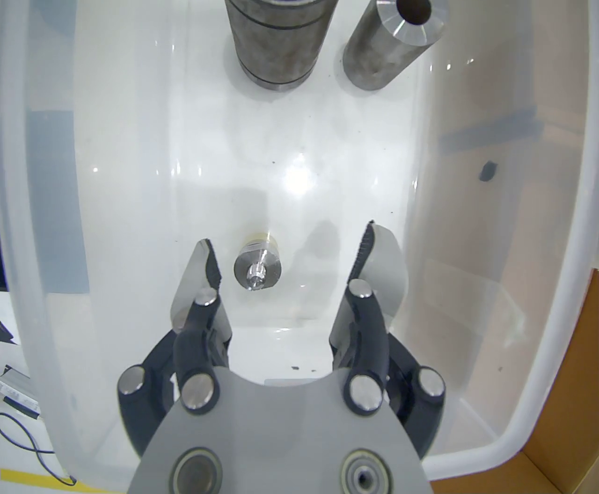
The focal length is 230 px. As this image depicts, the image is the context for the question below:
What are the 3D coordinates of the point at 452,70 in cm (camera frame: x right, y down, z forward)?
(10.0, -10.5, 13.0)

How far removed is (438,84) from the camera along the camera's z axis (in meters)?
0.141

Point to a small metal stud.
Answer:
(258, 269)

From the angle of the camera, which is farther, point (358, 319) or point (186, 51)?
point (186, 51)

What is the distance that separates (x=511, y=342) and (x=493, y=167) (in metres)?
0.084

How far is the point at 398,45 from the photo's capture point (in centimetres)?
9.9

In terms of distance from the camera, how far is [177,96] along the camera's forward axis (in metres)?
0.137

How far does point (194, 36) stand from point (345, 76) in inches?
3.88

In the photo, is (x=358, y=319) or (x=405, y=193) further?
(x=405, y=193)

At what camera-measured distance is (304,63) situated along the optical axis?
118 millimetres

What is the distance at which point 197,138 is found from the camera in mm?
143

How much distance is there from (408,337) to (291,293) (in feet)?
0.315

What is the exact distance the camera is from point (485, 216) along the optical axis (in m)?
0.111

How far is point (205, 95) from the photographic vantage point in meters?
0.139

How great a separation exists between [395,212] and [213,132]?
0.139 m

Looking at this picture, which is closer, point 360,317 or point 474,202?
point 360,317

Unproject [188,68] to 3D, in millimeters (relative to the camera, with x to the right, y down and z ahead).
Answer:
(-66, -106, 135)

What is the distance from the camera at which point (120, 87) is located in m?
0.117
